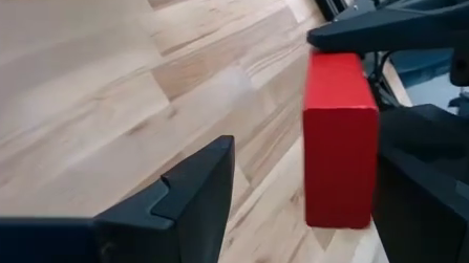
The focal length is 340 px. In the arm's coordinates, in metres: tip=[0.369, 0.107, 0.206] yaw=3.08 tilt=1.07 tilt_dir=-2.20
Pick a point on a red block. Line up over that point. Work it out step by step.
Red block: at (340, 112)
Where the gripper would land: (74, 218)
Error right in the image ≈ -0.019 m (as if seen from straight overhead; perspective puts the point's pixel right of the landing spot)
Error up in the image ≈ 0.000 m
Image right, in the arm's axes = (cos(yaw), sin(yaw)) = (cos(3.08), sin(3.08)) = (-0.998, 0.062)
Image up, in the arm's axes = (-sin(yaw), cos(yaw)) = (-0.062, -0.998)
Move = error right · image right + error up · image up = -0.019 · (-0.998, 0.062) + 0.000 · (-0.062, -0.998) = (0.019, -0.001) m
Goal = tip + move = (0.369, 0.107) + (0.019, -0.001) = (0.388, 0.106) m
Distance to move = √(0.019² + (-0.001)²) = 0.019 m
Lined up to begin with (within 0.02 m)? 0.019 < 0.02, so yes
